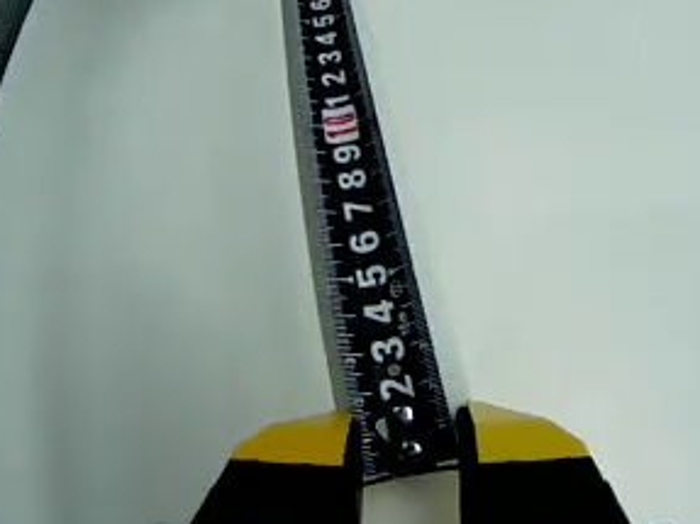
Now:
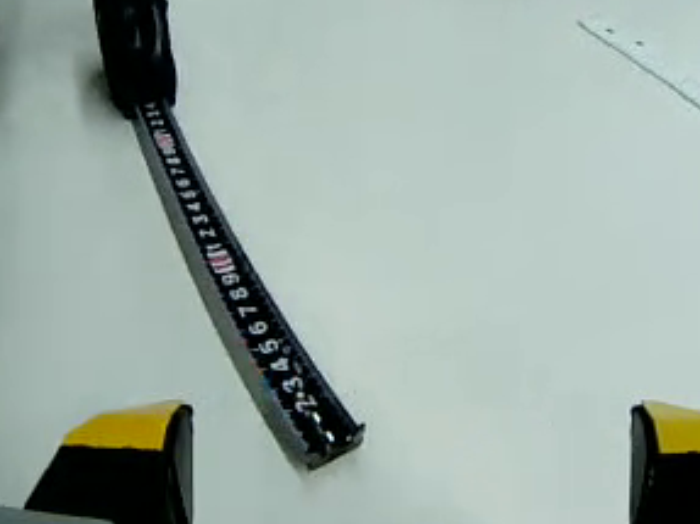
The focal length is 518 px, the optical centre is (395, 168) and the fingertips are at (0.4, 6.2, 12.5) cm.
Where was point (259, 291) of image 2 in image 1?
[382, 179]
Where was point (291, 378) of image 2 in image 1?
[389, 339]
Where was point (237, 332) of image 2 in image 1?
[329, 243]
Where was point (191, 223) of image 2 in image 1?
[313, 62]
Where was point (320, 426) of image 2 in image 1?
[405, 430]
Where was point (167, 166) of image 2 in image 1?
out of view
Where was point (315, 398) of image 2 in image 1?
[414, 382]
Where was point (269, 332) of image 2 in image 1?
[379, 253]
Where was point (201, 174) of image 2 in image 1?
out of view
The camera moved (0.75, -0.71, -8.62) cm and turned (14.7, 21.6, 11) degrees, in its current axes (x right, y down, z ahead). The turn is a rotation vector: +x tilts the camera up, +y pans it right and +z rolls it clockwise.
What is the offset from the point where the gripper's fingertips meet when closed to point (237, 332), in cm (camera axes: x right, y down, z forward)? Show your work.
Match in image 1: (329, 243)
Lens distortion: too large to triangulate
Estimated depth ≈ 20.0 cm
Right of the camera ≈ -6.5 cm
Down from the camera ≈ 6.8 cm
Offset = (right, down, depth) - fingertips = (-6.5, 6.8, 20.0) - (0.4, 6.2, 12.5) = (-6.9, 0.6, 7.5) cm
If I closed now, would that point be between the fingertips? no
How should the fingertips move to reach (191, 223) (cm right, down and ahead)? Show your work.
Match in image 1: (313, 62)
Lens distortion: too large to triangulate
Estimated depth ≈ 23.9 cm
Right of the camera ≈ -10.0 cm
Down from the camera ≈ 2.7 cm
Offset = (right, down, depth) - fingertips = (-10.0, 2.7, 23.9) - (0.4, 6.2, 12.5) = (-10.4, -3.5, 11.4) cm
If I closed now, would that point be between the fingertips? no
